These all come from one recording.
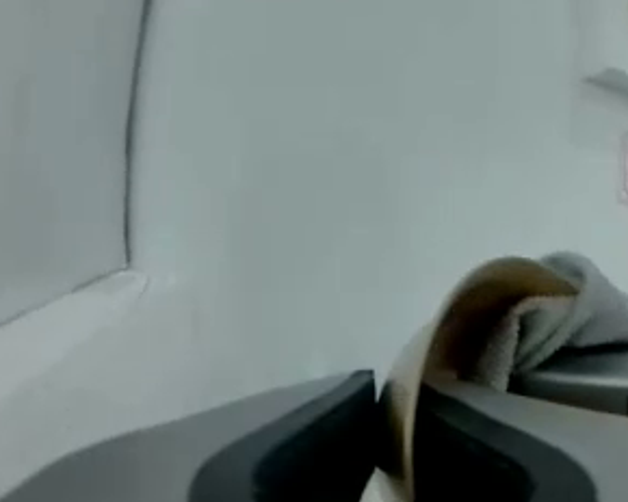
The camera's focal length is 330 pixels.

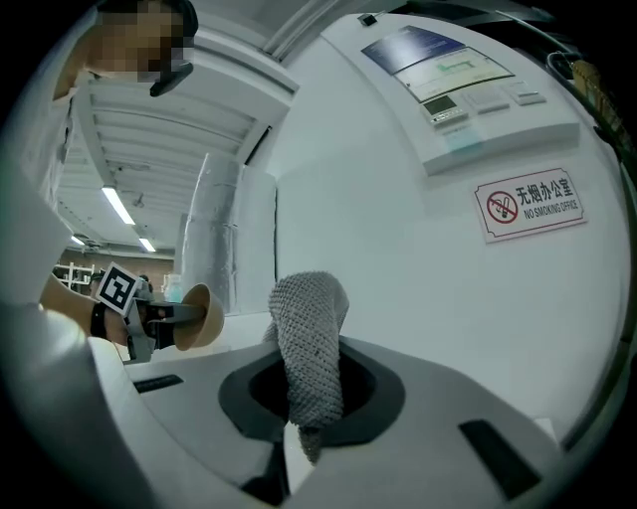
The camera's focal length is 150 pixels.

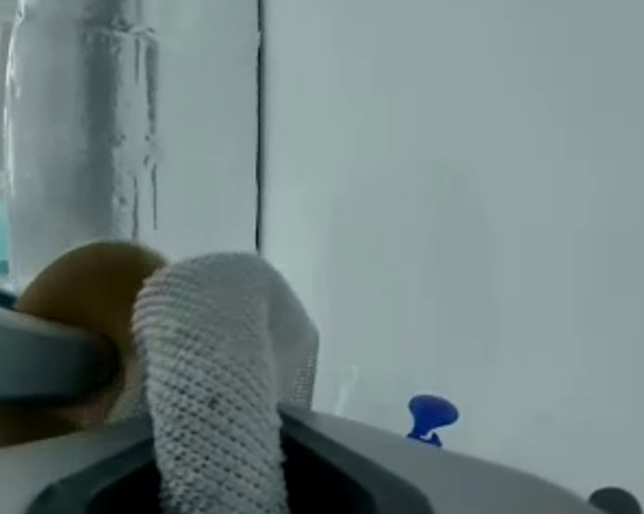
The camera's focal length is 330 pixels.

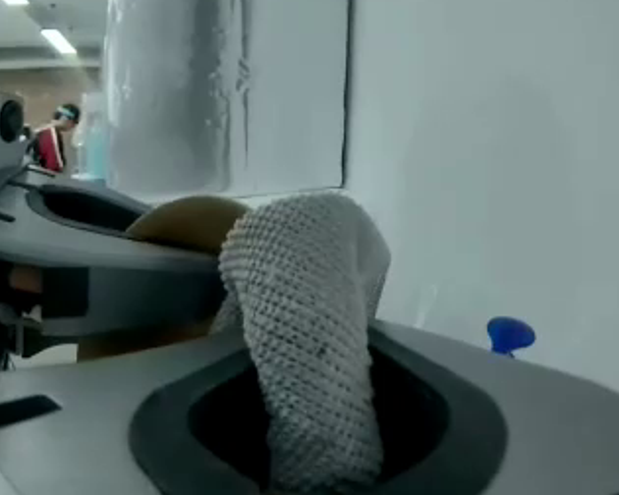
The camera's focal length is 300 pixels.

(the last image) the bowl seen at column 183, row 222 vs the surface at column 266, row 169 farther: the surface at column 266, row 169
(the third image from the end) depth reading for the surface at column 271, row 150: 36.6 inches
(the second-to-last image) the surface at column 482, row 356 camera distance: 12.0 inches
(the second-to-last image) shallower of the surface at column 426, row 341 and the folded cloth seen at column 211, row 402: the folded cloth seen at column 211, row 402
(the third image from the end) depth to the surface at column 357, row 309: 14.0 inches
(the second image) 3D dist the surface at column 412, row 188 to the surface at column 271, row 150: 41.1 inches
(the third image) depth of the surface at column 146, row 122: 14.0 inches
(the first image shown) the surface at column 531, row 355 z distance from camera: 3.9 inches
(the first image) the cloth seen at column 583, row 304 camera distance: 3.5 inches
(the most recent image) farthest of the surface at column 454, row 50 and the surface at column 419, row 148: the surface at column 419, row 148
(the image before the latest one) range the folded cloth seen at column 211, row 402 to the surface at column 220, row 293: 1.1 inches
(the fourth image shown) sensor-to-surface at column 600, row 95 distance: 6.4 inches
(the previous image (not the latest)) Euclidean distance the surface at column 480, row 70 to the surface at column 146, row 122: 15.1 inches
